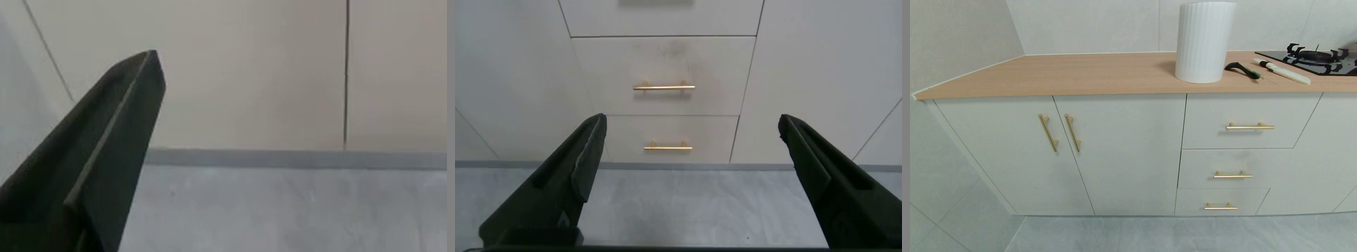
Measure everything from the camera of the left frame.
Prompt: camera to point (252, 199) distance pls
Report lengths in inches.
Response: 33.9 inches

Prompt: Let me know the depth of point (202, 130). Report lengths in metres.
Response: 0.770 metres

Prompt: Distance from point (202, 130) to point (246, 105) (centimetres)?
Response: 8.7 centimetres

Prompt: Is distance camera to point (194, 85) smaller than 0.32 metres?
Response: nope

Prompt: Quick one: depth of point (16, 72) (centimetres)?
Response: 70.3 centimetres

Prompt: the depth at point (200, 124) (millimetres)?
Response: 760 millimetres

